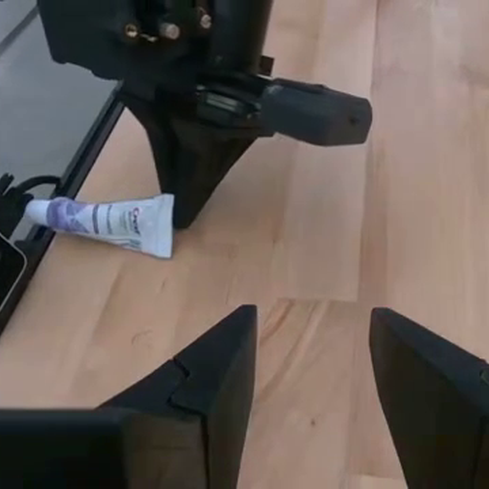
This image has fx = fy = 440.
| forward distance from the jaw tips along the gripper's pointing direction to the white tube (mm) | 152 |
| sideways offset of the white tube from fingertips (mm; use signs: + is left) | 100 |
